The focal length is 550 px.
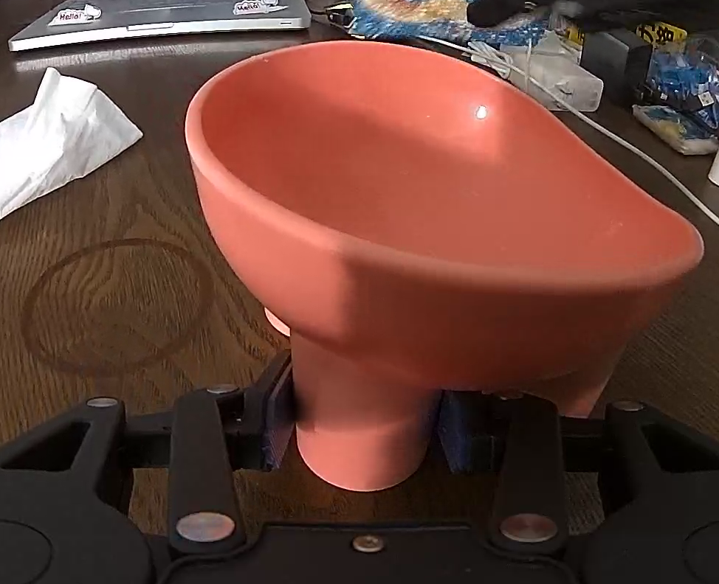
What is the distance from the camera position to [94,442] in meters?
0.08

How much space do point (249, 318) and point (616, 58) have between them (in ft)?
1.17

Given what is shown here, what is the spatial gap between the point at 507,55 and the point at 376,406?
0.38 m

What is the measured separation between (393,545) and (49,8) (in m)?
0.79

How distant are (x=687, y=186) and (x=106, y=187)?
1.107 feet

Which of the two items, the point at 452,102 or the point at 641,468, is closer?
the point at 641,468

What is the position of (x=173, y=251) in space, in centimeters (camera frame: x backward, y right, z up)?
(-21.8, -7.7, 1.6)

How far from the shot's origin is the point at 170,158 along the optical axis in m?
0.28

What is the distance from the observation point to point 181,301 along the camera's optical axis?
0.647 ft

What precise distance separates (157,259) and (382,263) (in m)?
0.17

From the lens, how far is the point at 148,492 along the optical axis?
137mm

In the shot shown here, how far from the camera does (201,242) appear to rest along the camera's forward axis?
224mm

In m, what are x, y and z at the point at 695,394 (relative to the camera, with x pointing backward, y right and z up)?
(-0.173, 0.123, -0.041)

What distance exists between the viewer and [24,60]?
419 millimetres

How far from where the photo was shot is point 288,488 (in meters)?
0.14

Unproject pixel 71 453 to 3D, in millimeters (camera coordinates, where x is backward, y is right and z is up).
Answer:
(-80, -48, -28)

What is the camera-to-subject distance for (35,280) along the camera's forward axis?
0.20 m

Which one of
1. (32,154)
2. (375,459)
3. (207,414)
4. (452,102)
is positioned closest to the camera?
(207,414)

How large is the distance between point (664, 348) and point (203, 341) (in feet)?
0.57

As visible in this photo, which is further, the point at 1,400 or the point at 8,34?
the point at 8,34

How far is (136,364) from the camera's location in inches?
6.81

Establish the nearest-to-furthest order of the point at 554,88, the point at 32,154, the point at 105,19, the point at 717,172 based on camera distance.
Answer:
the point at 32,154 → the point at 717,172 → the point at 554,88 → the point at 105,19
